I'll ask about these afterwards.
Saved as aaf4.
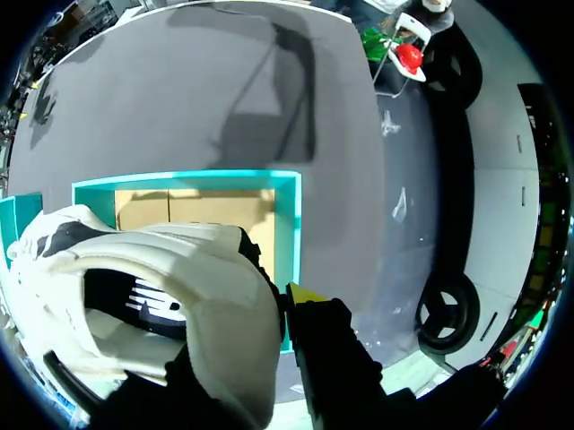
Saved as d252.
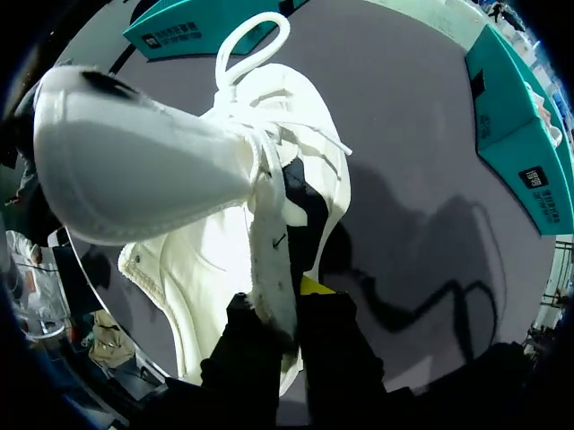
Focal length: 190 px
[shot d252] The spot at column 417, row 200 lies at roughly 185 millimeters from the camera.
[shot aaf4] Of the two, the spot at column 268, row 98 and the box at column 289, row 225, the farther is the spot at column 268, row 98.
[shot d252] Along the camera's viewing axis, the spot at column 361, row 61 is 211 millimeters out.
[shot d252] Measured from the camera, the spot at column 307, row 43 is 226 millimeters away.
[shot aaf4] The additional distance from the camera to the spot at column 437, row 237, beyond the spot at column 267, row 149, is 1255 millimeters.
